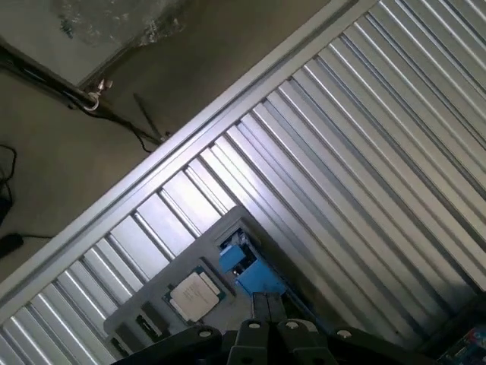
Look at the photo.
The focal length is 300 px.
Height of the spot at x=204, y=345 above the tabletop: 242 millimeters
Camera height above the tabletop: 341 millimeters
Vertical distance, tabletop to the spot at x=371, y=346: 243 millimeters
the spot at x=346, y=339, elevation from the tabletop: 239 millimeters
